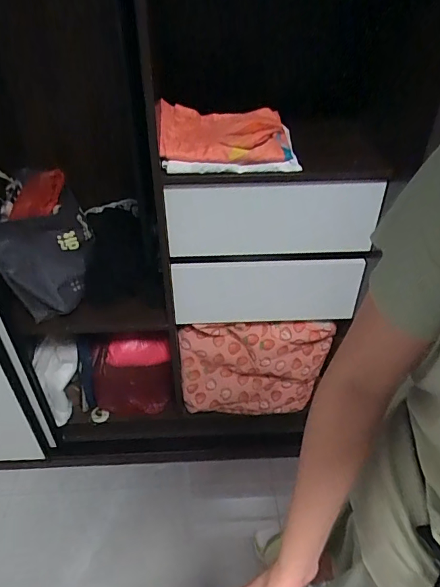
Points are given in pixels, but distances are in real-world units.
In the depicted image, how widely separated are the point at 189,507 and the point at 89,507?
0.31 meters

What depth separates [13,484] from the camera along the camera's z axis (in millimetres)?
1371

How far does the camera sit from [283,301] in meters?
1.15

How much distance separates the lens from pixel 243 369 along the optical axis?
1.35 metres

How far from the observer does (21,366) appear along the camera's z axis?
1.21 m

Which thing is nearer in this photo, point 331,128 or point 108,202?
point 331,128

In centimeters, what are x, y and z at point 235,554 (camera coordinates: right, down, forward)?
(4.6, 79.6, 133.9)

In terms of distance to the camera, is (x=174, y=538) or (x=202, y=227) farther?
(x=174, y=538)

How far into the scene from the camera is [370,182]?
934 mm

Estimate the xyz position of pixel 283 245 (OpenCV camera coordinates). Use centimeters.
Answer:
(14.9, -11.4, 103.3)

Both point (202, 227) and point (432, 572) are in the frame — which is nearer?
point (432, 572)

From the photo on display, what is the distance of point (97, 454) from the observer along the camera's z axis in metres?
1.44

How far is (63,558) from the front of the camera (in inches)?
51.16

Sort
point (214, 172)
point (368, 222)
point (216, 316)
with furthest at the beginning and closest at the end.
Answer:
point (216, 316), point (368, 222), point (214, 172)

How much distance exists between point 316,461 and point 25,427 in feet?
3.90

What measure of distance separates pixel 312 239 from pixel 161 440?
0.91 m

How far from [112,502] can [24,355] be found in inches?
21.81

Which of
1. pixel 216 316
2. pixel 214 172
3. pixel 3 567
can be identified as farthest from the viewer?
pixel 3 567

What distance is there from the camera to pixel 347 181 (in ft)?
3.08

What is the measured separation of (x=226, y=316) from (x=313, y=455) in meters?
0.74

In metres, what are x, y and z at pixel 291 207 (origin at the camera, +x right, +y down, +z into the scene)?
(0.158, -0.189, 0.964)

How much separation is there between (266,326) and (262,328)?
1.1 cm

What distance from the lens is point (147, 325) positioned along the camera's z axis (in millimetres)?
1228
